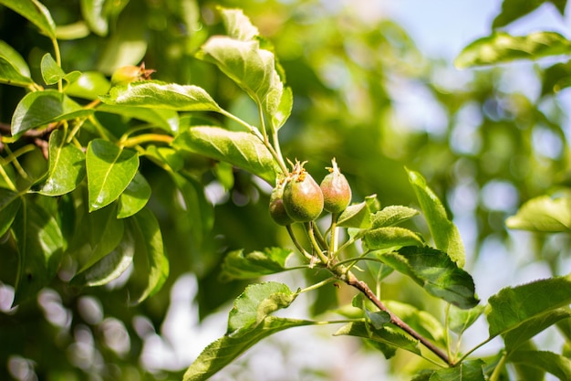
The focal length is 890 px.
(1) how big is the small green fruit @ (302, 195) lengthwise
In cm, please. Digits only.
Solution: 2.9
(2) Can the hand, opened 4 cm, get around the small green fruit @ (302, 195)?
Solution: yes
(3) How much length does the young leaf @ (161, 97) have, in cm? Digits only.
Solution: 6.2
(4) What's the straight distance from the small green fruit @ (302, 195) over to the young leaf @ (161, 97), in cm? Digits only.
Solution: 9.7
